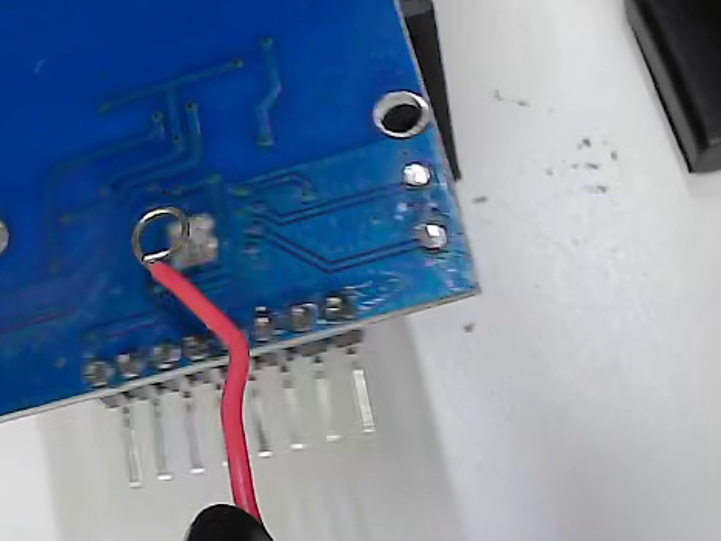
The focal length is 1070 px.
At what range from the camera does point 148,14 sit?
0.607ft

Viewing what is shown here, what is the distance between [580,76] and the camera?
0.254 metres

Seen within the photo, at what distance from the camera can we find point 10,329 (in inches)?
6.44

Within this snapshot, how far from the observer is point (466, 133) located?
25.2 cm

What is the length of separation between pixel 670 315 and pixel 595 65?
69 millimetres

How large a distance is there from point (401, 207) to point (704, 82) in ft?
0.359

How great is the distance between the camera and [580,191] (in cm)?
24.0

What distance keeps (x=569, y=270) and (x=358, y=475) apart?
64 mm

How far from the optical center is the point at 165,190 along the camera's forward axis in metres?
0.169

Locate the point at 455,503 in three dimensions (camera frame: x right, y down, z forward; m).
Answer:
(0.020, 0.048, 0.215)

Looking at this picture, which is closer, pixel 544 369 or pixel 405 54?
pixel 405 54

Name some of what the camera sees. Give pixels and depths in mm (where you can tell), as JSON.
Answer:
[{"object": "ring terminal", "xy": [157, 233]}, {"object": "white table", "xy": [606, 446], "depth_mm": 215}, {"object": "circuit board", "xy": [142, 74], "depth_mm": 180}, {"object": "red wire", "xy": [228, 392]}]

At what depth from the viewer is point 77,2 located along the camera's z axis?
0.623ft

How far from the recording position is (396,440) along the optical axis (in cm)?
22.2

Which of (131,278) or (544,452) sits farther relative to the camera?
(544,452)

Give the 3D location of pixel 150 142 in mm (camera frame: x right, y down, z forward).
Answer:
(-35, -21, 173)

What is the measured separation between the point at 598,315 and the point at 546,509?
0.044m
